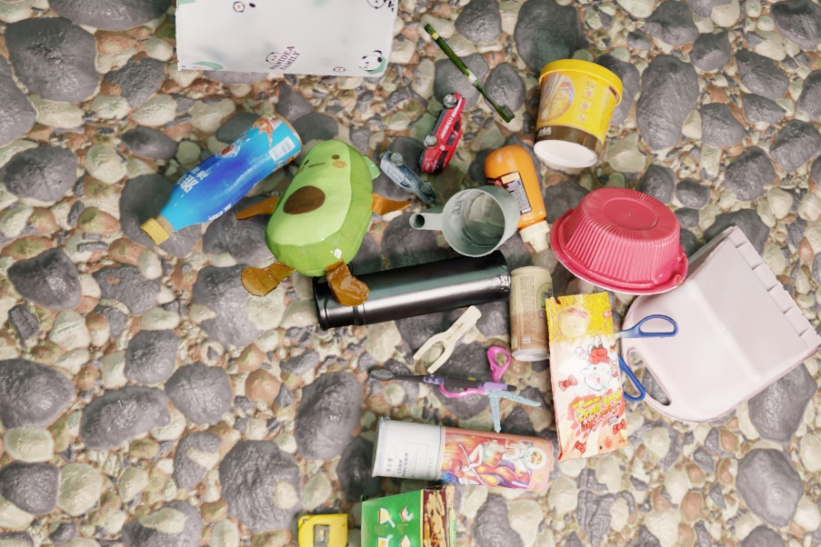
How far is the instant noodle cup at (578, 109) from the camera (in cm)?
116.5
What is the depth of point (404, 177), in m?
1.10
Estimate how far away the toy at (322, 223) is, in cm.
103.2
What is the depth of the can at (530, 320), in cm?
109.8
